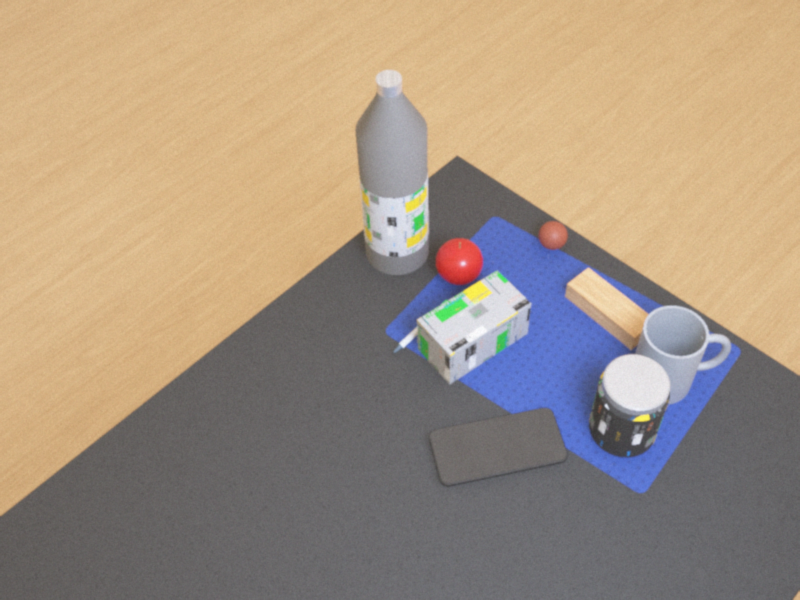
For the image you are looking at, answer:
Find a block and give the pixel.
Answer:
[607,307]

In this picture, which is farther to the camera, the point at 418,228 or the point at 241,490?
the point at 418,228

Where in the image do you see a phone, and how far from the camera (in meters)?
[497, 446], 1.182 meters

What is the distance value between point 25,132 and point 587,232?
1573 mm

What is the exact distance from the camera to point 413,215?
1.27 meters

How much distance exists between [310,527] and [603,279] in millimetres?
502

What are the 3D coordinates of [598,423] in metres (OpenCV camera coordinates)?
(0.233, 0.145, 1.151)

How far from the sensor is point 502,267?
1.36 meters

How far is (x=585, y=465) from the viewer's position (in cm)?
117.3

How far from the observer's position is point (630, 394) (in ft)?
3.60

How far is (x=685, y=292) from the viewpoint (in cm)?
234.4

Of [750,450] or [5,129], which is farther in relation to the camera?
[5,129]

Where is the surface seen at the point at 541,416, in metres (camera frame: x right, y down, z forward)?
(0.174, 0.143, 1.205)

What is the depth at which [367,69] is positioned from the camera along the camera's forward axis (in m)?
2.86

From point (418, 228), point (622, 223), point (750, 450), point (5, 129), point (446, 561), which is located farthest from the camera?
point (5, 129)

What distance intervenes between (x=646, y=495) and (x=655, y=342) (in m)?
0.20

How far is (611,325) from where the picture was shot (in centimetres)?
127.2

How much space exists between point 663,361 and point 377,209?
15.76 inches

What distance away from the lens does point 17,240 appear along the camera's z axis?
2505mm
